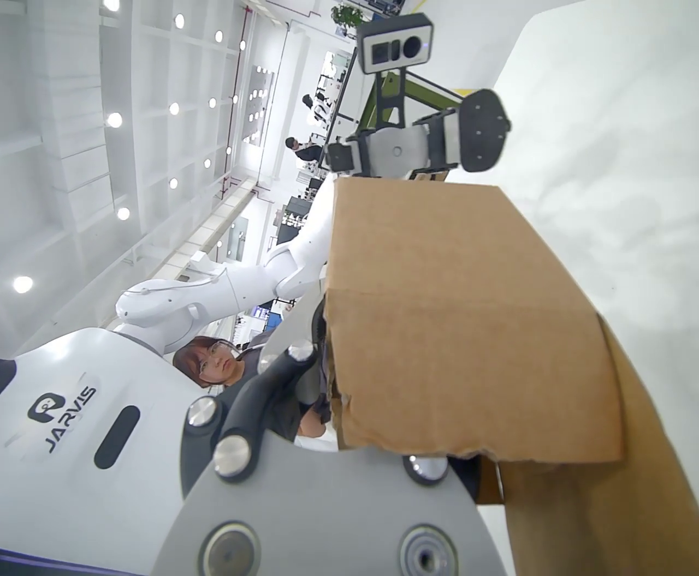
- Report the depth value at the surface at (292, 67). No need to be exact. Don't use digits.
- five hundred fifty-nine centimetres
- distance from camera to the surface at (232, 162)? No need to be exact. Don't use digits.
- six hundred fifty centimetres
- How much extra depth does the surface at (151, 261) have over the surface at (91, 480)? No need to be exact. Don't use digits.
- four hundred seventy-five centimetres
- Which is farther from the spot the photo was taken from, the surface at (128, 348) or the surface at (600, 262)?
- the surface at (128, 348)
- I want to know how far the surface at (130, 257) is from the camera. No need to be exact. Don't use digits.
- four hundred fifty-one centimetres
